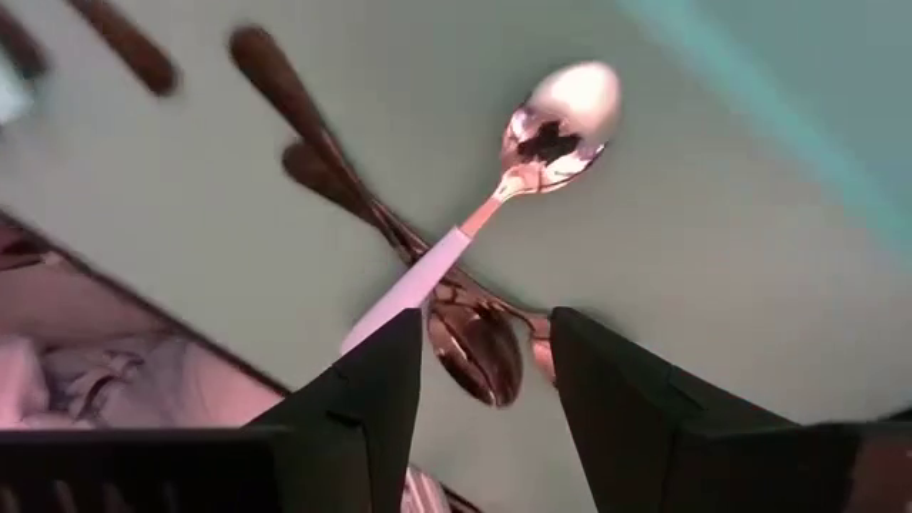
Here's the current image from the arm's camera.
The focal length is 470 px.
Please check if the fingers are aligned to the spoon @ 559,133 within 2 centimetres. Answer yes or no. no
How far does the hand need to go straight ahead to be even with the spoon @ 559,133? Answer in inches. 1.7 inches
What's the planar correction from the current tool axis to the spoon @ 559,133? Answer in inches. 0.8 inches right; 1.6 inches up
